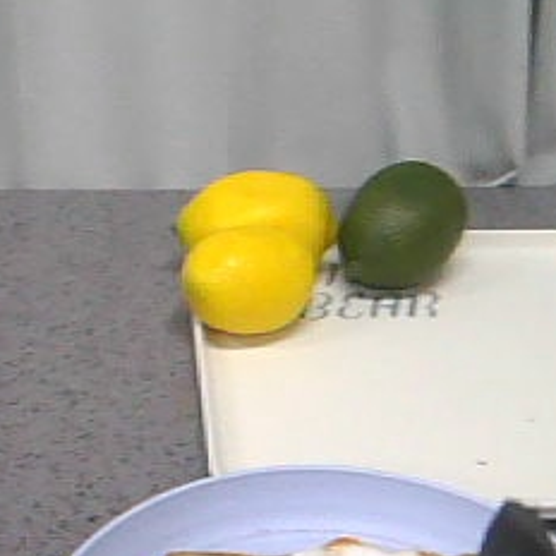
**Question:** If you swept your gaze across the photo from one side edge to the other, which edge, right or left, should you start from to reach the lime at (x=406, y=214) as early as possible?
**Answer:** right

**Question:** With pixel x increasing to the right, is the image centre's x minus the lime at (x=406, y=214)'s x-coordinate positive or negative?
**Answer:** negative

